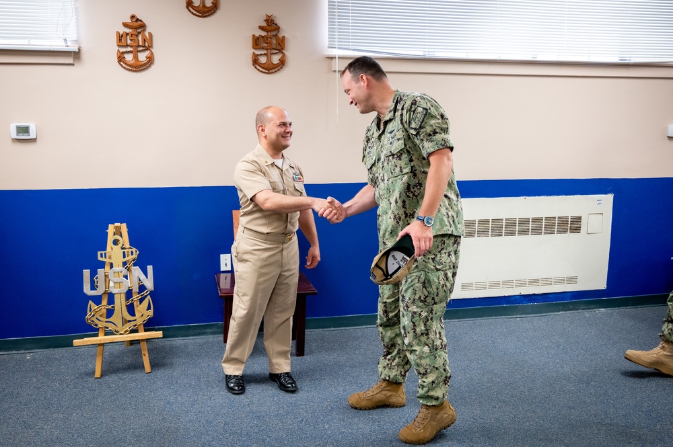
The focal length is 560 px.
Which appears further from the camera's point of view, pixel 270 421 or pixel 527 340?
pixel 527 340

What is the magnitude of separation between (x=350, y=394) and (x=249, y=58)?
212cm

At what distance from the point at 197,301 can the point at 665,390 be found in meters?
2.76

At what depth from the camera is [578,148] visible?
4.13m

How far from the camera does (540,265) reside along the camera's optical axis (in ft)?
13.5

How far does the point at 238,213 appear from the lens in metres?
3.55

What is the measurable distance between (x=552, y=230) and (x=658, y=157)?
105cm

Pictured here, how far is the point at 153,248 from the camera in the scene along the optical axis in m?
3.53

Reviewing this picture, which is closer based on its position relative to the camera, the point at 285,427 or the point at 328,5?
the point at 285,427

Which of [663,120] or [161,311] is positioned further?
[663,120]

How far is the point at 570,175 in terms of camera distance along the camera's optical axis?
13.6ft

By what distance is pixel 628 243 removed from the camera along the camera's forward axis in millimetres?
4281

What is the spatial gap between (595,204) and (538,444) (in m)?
2.32

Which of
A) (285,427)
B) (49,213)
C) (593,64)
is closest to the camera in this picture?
(285,427)

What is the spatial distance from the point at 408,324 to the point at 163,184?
76.1 inches

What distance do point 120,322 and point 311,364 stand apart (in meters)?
1.10

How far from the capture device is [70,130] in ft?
10.9

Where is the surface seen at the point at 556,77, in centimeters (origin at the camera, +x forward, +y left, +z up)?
(403, -159, 106)

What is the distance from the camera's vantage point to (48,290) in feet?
11.2

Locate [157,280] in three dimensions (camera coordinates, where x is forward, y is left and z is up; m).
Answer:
(3.57, 1.15, -0.37)

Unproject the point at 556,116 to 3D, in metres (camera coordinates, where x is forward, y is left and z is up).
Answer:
(4.07, -1.61, 0.78)

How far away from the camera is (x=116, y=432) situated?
248 cm

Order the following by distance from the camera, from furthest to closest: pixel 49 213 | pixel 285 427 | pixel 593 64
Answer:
1. pixel 593 64
2. pixel 49 213
3. pixel 285 427
